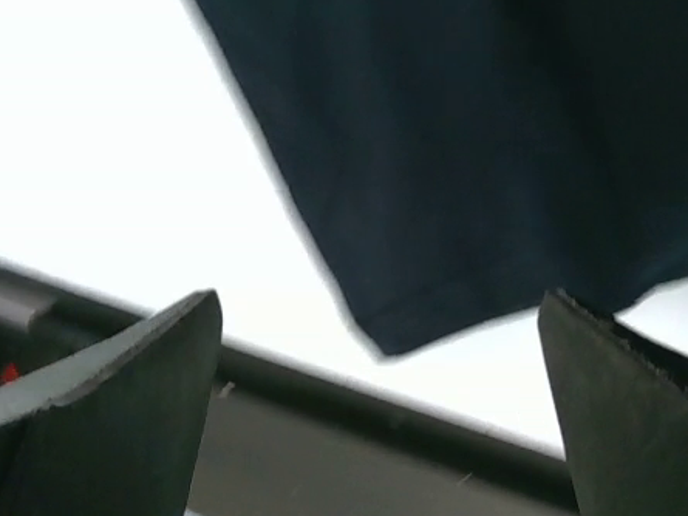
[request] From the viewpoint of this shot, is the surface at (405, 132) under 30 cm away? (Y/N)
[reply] Y
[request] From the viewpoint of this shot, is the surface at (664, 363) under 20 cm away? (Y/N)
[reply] Y
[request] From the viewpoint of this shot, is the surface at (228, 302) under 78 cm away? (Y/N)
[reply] Y
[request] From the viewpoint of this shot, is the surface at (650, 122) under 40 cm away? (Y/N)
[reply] Y
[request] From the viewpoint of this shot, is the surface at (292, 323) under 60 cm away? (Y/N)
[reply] Y
